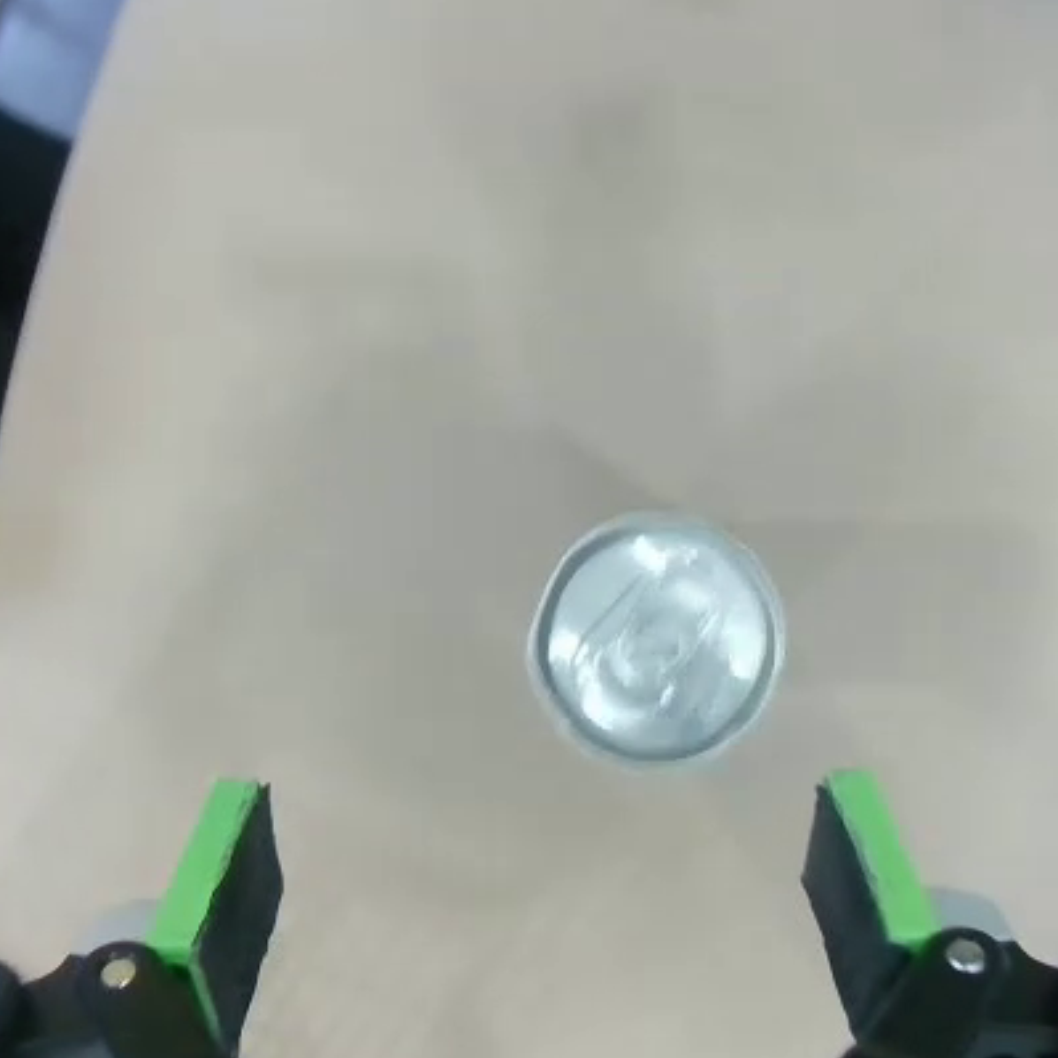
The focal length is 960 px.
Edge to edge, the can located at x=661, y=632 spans 0.05 metres.
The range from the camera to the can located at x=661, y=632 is 0.20 metres.
